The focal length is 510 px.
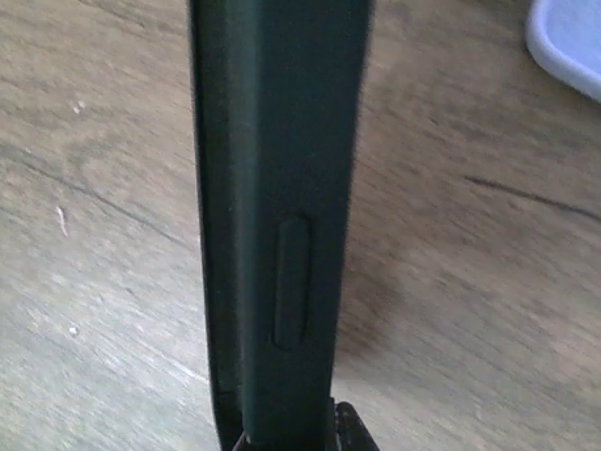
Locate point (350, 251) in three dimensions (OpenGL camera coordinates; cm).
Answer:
(1.6, -0.8, -16.6)

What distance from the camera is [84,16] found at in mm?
185

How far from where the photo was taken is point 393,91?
160mm

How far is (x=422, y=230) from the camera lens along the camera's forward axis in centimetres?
16.0

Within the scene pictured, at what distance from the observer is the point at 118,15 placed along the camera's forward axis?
182 millimetres

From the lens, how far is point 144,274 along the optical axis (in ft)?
0.607

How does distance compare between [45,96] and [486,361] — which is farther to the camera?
[45,96]

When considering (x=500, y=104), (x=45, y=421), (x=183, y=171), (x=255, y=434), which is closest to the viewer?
(x=255, y=434)

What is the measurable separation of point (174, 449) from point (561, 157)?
6.49 inches

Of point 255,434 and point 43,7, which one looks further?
point 43,7

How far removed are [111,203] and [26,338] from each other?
0.223 ft

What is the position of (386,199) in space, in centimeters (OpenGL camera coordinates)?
(2.7, 0.8, -16.2)

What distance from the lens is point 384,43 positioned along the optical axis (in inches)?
6.28

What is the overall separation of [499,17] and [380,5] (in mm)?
35

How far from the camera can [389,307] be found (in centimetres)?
16.3

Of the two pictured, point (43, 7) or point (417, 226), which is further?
point (43, 7)

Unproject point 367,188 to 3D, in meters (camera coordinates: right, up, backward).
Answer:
(0.021, 0.012, -0.163)

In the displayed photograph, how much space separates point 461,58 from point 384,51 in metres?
0.023

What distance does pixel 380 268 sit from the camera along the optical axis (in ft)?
0.536

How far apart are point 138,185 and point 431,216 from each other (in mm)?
103

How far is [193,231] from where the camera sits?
180 mm

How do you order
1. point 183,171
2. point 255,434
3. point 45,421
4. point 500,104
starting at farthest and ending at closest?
point 45,421 > point 183,171 > point 500,104 > point 255,434

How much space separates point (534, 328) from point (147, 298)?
13.1 centimetres
